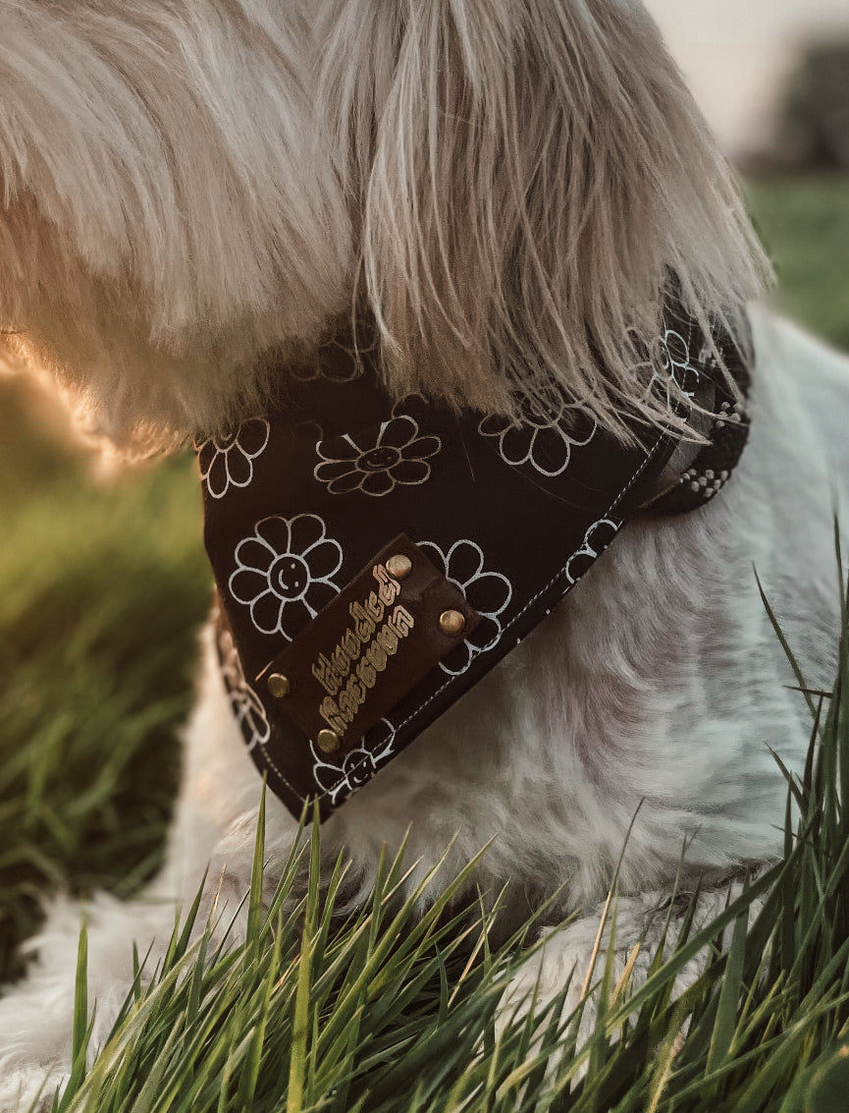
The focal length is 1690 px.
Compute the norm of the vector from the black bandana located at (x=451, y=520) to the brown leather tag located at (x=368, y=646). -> 3.7 cm
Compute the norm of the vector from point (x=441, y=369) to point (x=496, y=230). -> 3.4 cm
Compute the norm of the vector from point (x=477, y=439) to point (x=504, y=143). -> 6.9 cm
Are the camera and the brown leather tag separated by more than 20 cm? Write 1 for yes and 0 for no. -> 1
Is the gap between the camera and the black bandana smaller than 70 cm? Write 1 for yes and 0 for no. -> 1
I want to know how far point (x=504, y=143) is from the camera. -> 37.9 cm
